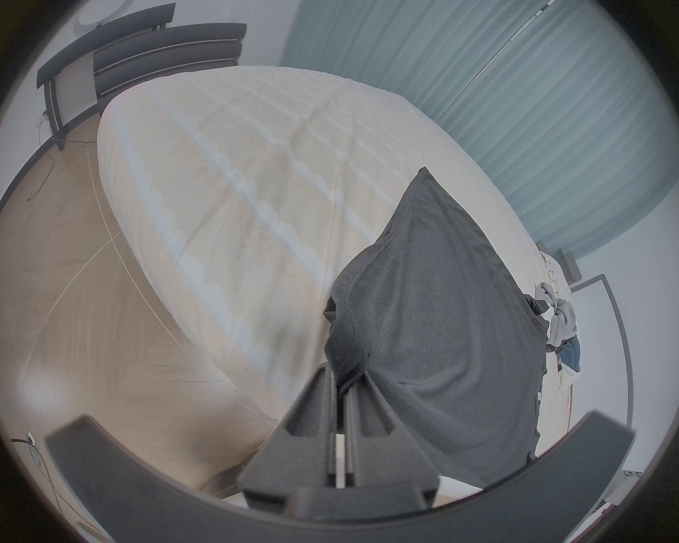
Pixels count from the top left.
**Question:** Determine whether the point at (421, 133) is positioned at a distance of less than 300 mm from the camera.
[A] No [B] Yes
**Answer:** [A] No

**Question:** Does the point at (319, 233) lie beyond 70 mm of the camera?
[A] Yes [B] No
**Answer:** [A] Yes

**Question:** Could you estimate how far the point at (469, 340) is from the camera?
[A] 48 mm [B] 94 mm [C] 186 mm [D] 368 mm
**Answer:** [C] 186 mm

**Question:** Taking 100 mm as the threshold, is the point at (370, 270) beyond it from the camera?
[A] Yes [B] No
**Answer:** [A] Yes

**Question:** what's the real distance the point at (424, 407) to the point at (477, 157)
[A] 1641 mm [B] 380 mm [C] 790 mm
**Answer:** [A] 1641 mm

**Question:** Which has the larger distance to the camera, the point at (216, 156) or the point at (477, 157)?
[A] the point at (216, 156) [B] the point at (477, 157)
**Answer:** [B] the point at (477, 157)

**Question:** If I'm looking through this camera, how far away is the point at (424, 407)?
[A] 61 mm [B] 130 mm
**Answer:** [B] 130 mm

